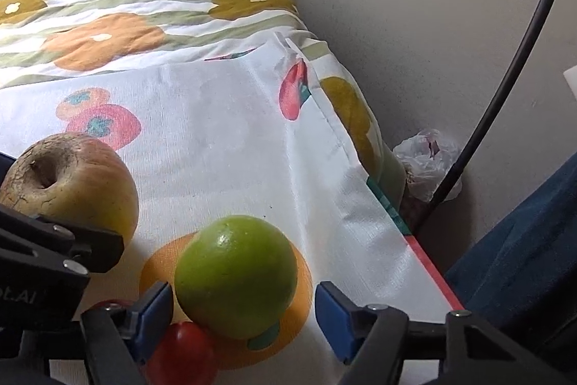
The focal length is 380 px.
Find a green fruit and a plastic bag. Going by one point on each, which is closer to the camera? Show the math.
Green fruit: pixel (237, 271), depth ~ 12.6 cm
Plastic bag: pixel (427, 155), depth ~ 69.3 cm
Compare the depths: 12.6 < 69.3
Closer to the camera: green fruit
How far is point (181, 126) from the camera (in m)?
0.277
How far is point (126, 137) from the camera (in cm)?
26.5
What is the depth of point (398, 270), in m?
0.145
